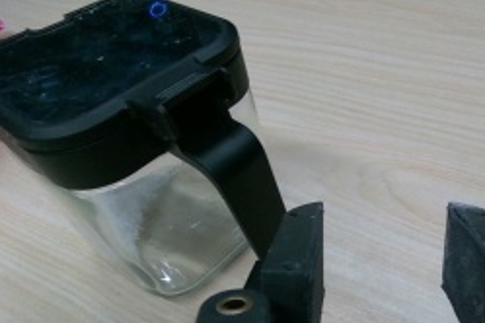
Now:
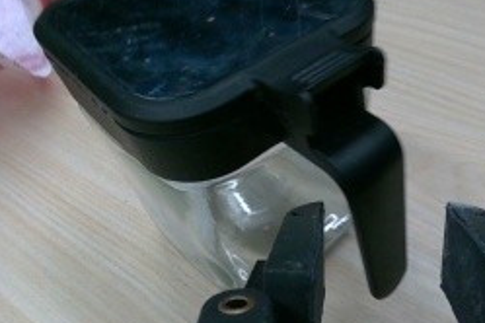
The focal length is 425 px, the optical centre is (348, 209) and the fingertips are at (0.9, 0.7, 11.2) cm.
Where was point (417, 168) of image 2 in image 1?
[326, 172]
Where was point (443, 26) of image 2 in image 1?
[352, 49]
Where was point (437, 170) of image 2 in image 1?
[343, 172]
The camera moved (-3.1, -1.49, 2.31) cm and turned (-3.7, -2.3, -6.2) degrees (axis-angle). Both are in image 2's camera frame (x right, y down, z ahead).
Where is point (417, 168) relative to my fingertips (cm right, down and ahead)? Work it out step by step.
Match in image 1: (326, 172)
Lens distortion: small
With the camera's turn undone = (326, 172) rotated by (3.7, 2.3, 6.2) degrees = (349, 143)
Parallax in x = 349 − 417 = -68 px
Pixels from centre = 349 − 348 = 1 px
Depth = (focal length × move right − pixels from centre × move ahead) / parallax = (425 × (-3.1) − 1 × 2.31) / (-68) = (-1317.5 − 2.31) / (-68) = -1319.81 / (-68) = 19.4 cm
Right of the camera = (x − centre x) × depth / focal length = (417 − 348) × 19.4 / 425 = 3.1 cm
Down from the camera = (y − centre y) × depth / focal length = (168 − 209) × 19.4 / 425 = -1.9 cm
Offset = (right, down, depth) − fingertips = (3.1, -1.9, 19.4) − (0.9, 0.7, 11.2) = (2.2, -2.6, 8.2) cm
Is that point where the fingertips would close? no
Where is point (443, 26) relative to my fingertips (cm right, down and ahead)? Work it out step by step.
Match in image 1: (352, 49)
Lens distortion: small
With the camera's turn undone = (352, 49) rotated by (3.7, 2.3, 6.2) degrees = (389, 19)
Parallax in x = 389 − 443 = -54 px
Pixels from centre = 389 − 348 = 41 px
Depth = (focal length × move right − pixels from centre × move ahead) / parallax = (425 × (-3.1) − 41 × 2.31) / (-54) = (-1317.5 − 94.71) / (-54) = -1412.21 / (-54) = 26.2 cm
Right of the camera ≈ 5.9 cm
Down from the camera ≈ -11.4 cm
Offset = (right, down, depth) − fingertips = (5.9, -11.4, 26.2) − (0.9, 0.7, 11.2) = (5.0, -12.1, 15.0) cm
Is that point where the fingertips would close? no
